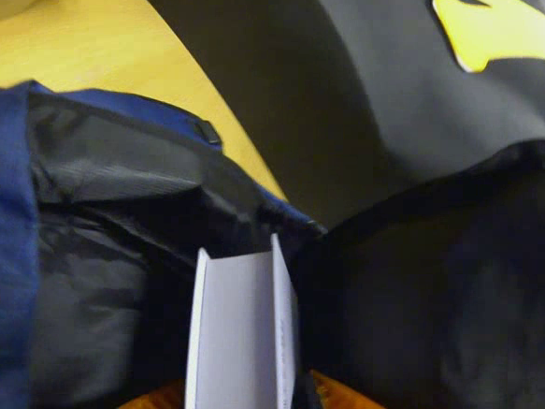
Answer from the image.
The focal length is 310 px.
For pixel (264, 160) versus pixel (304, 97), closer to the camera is pixel (304, 97).
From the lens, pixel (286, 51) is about 326 millimeters away.
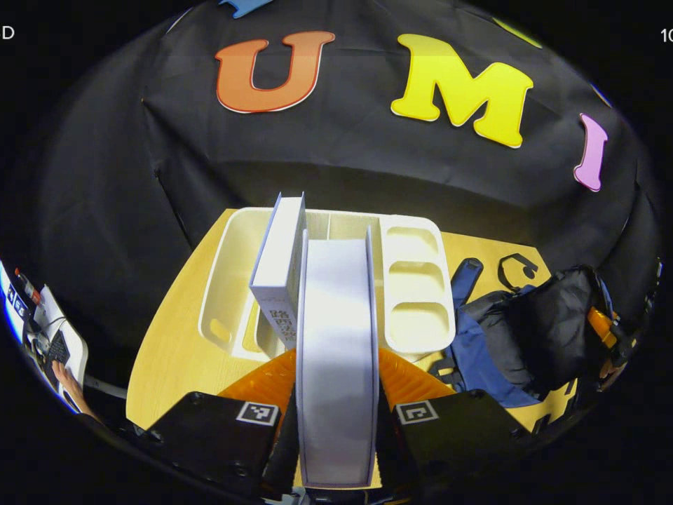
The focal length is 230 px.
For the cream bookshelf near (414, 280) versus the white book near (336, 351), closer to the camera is the white book.
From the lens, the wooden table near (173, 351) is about 326 millimeters away.
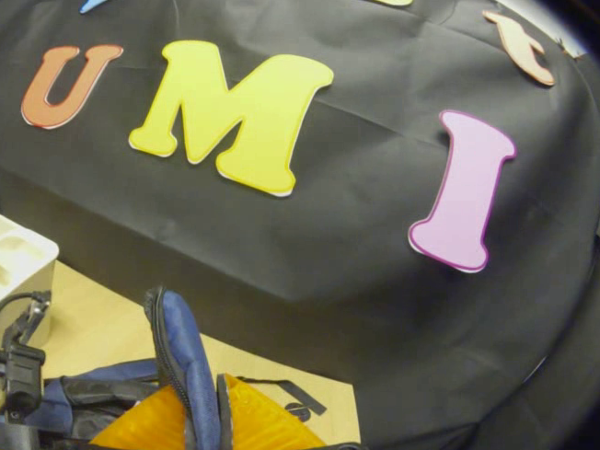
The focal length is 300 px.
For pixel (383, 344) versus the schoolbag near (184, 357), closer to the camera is the schoolbag near (184, 357).
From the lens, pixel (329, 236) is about 525 millimeters away.
